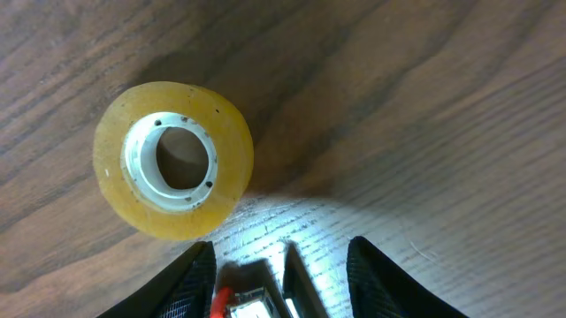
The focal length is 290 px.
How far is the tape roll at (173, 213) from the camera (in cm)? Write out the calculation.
Physical span ≈ 5.6 cm
Edges: (161, 238), (183, 84)
Span in pixels = √((183 - 161)² + (238 - 84)²) = 156 px
Distance = focal length × physical span / span in pixels = 290 × 5.6 / 156 = 10.4 cm
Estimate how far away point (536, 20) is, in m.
0.100
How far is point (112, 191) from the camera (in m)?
0.103
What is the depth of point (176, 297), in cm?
6.3
